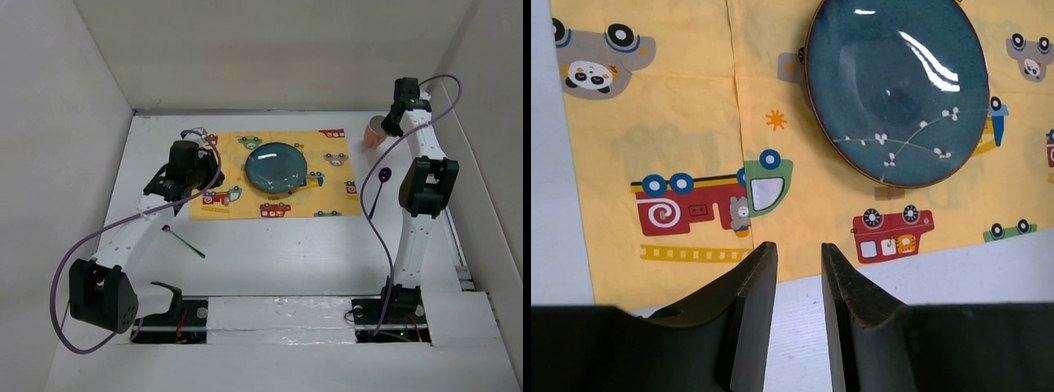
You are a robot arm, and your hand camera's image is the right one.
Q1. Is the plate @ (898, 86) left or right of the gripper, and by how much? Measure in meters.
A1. right 0.099

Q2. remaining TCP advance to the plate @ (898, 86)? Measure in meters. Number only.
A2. 0.239

